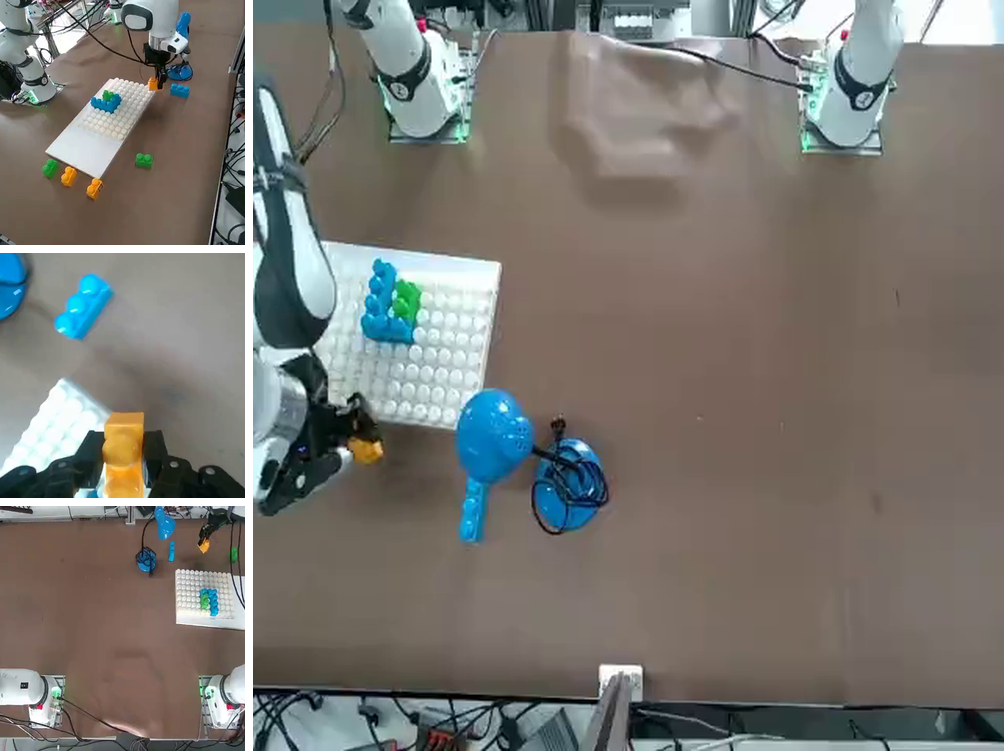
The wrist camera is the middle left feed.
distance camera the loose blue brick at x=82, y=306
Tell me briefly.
Along the camera's viewing axis, the loose blue brick at x=82, y=306 is 28.2 centimeters out.

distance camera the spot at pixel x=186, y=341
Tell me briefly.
Along the camera's viewing axis, the spot at pixel x=186, y=341 is 30.9 centimeters out.

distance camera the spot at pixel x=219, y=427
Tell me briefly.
Along the camera's viewing axis, the spot at pixel x=219, y=427 is 31.6 centimeters out.

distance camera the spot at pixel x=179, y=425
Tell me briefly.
Along the camera's viewing axis, the spot at pixel x=179, y=425 is 32.8 centimeters out.

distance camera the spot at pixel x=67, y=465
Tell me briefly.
Along the camera's viewing axis, the spot at pixel x=67, y=465 is 10.2 centimeters out.

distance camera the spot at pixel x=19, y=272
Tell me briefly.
Along the camera's viewing axis, the spot at pixel x=19, y=272 is 33.9 centimeters out.

